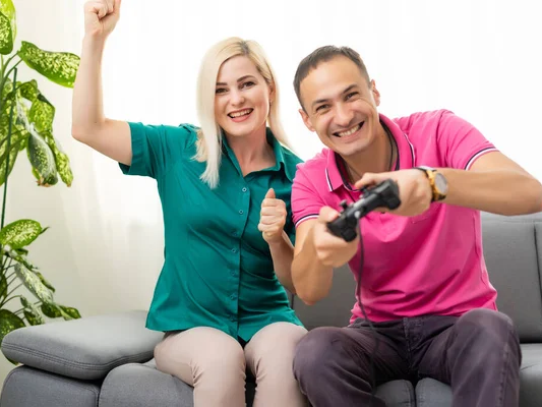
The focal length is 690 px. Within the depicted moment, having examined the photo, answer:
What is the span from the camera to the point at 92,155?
2849mm

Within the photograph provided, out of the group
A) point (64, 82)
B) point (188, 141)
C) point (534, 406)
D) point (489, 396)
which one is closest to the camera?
point (489, 396)

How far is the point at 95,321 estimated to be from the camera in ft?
6.99

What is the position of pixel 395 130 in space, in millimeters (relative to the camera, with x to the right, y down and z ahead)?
(298, -175, 1659)

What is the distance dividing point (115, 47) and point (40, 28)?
0.35 meters

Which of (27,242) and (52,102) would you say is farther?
(52,102)

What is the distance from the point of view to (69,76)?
7.65 feet

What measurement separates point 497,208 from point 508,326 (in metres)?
0.24

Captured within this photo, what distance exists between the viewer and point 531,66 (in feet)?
7.96

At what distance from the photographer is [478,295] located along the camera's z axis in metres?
1.61

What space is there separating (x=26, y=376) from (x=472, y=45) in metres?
1.82

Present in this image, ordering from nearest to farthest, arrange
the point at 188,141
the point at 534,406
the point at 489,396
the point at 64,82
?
the point at 489,396 → the point at 534,406 → the point at 188,141 → the point at 64,82

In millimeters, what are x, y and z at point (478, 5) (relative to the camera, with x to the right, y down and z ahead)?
(732, -698, 2442)

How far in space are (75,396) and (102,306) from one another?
3.59 feet

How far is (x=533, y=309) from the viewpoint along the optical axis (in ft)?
6.98

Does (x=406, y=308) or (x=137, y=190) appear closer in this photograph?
(x=406, y=308)

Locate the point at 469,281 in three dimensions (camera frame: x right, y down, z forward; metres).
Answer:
(0.46, 0.18, 1.62)

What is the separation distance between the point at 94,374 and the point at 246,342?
1.33 feet

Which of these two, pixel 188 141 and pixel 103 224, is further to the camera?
pixel 103 224

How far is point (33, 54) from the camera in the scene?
2.31 m

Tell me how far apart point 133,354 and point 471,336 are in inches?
37.4

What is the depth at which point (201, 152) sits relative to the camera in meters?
1.86

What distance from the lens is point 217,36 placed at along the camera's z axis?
269 centimetres
